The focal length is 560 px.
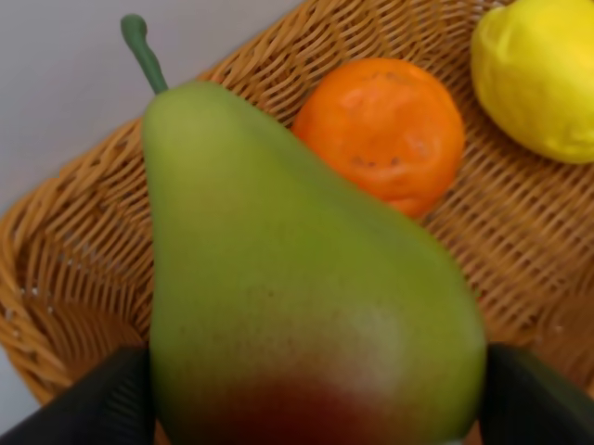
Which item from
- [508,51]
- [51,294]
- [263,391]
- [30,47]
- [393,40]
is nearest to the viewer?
[263,391]

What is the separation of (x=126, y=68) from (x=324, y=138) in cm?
7.7

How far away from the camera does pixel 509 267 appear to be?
243 millimetres

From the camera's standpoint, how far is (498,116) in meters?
0.249

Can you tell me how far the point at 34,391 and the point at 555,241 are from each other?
0.209 meters

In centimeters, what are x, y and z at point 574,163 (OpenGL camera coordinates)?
(12.7, 2.5, -25.9)

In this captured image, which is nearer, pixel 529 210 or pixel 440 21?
pixel 529 210

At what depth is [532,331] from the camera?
0.763ft

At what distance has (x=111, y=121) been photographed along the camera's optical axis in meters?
0.213

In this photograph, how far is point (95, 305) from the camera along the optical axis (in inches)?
8.62

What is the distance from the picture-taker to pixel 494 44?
23.8 centimetres

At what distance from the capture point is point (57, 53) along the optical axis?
7.39 inches

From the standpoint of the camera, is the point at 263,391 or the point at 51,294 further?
the point at 51,294

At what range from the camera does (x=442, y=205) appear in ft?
0.835

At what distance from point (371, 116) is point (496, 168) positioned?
0.265ft

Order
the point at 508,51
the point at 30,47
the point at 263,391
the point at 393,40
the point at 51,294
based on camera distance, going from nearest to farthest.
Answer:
1. the point at 263,391
2. the point at 30,47
3. the point at 51,294
4. the point at 508,51
5. the point at 393,40

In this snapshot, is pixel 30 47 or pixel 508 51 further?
pixel 508 51

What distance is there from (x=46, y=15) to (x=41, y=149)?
0.047 metres

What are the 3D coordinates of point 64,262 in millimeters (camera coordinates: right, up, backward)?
(-86, -16, -210)

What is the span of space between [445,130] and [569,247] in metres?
0.084

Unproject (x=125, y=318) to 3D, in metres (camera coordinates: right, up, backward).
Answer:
(-0.070, -0.041, -0.233)

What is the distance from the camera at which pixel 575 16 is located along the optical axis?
8.78 inches

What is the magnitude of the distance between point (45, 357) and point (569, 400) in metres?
0.148
